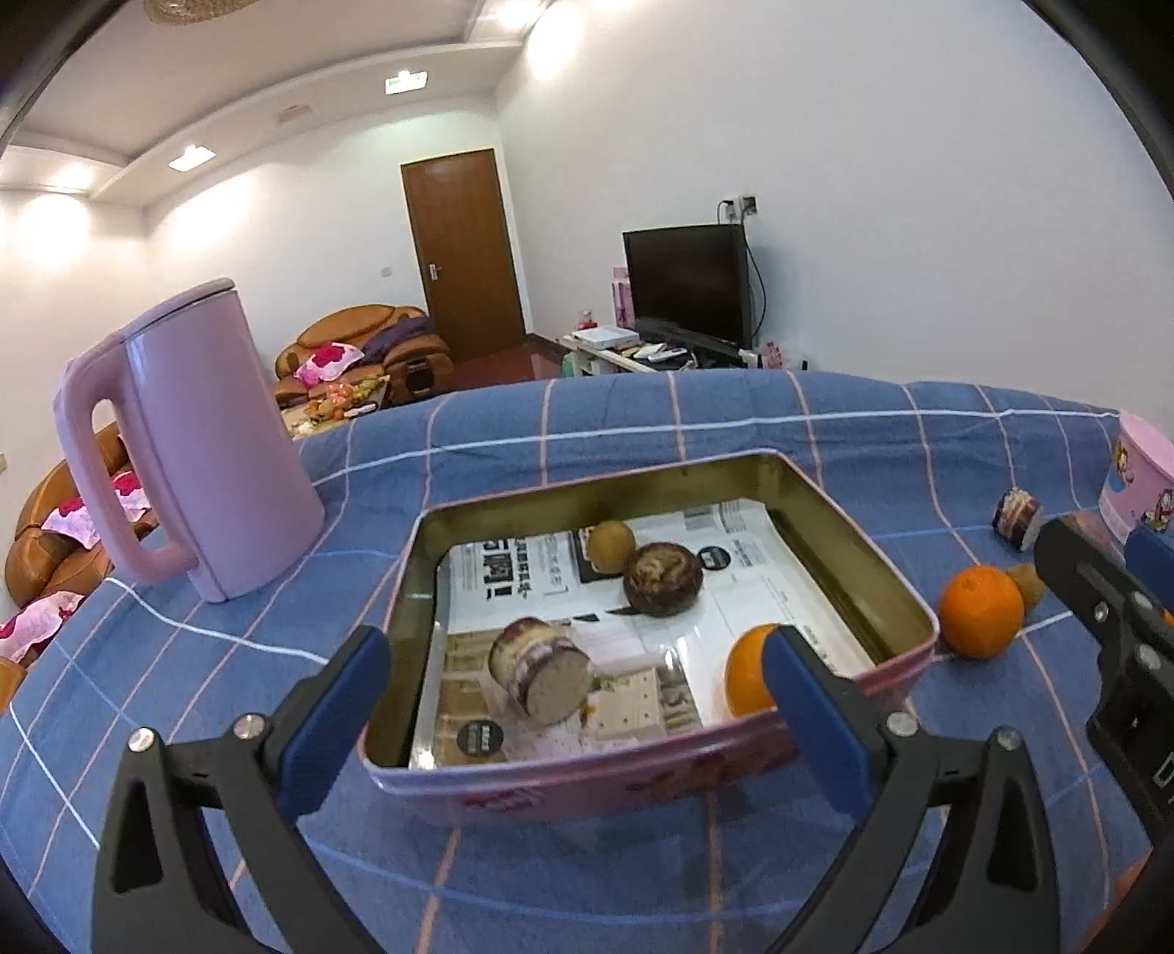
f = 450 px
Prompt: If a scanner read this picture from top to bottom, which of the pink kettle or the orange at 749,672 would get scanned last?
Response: The orange

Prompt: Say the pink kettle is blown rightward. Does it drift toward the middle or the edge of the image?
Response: The middle

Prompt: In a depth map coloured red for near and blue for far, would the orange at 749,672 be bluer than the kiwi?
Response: No

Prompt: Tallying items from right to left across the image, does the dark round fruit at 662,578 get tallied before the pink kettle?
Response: Yes

